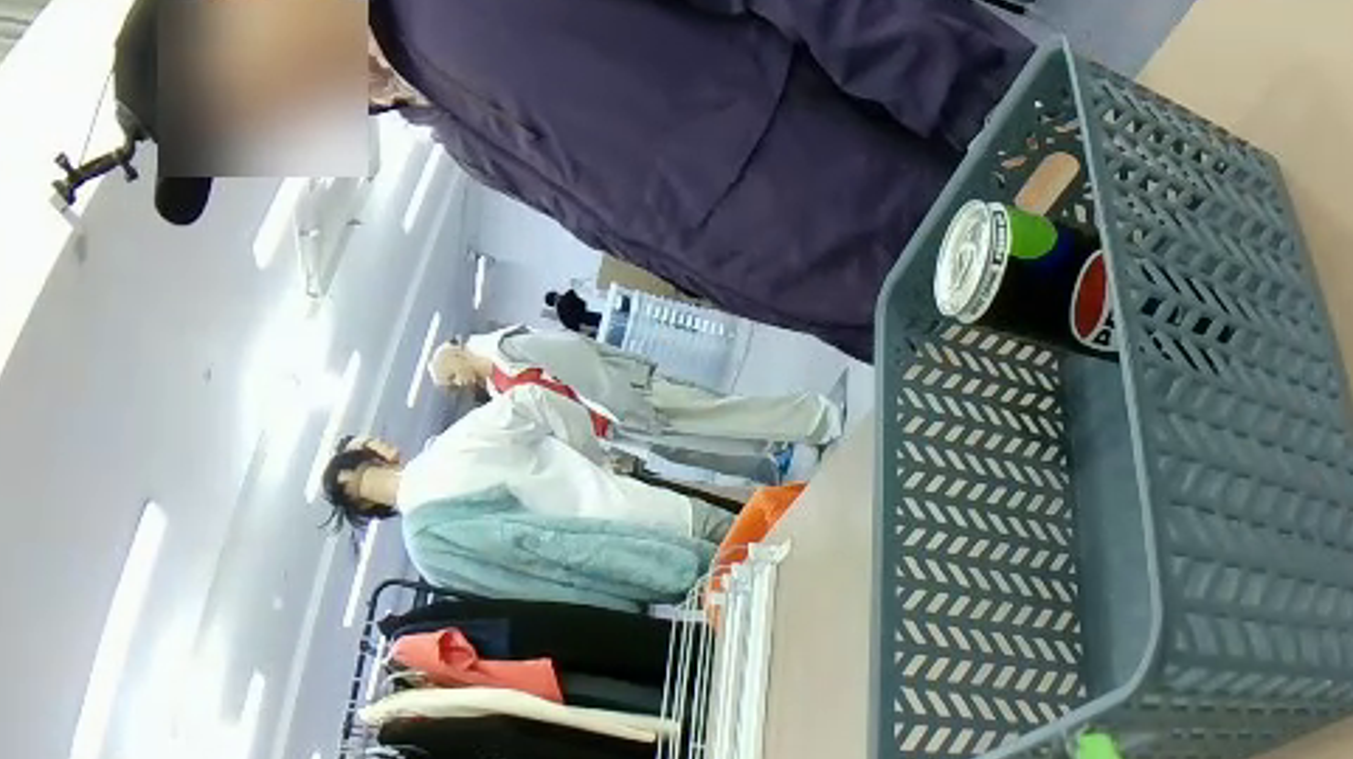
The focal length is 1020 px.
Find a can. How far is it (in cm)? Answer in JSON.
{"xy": [1025, 274], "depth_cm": 51.9}
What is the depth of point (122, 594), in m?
2.752
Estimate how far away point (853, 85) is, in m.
0.700
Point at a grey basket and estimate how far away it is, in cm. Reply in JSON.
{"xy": [1182, 470], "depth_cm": 32.1}
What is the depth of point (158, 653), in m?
2.965
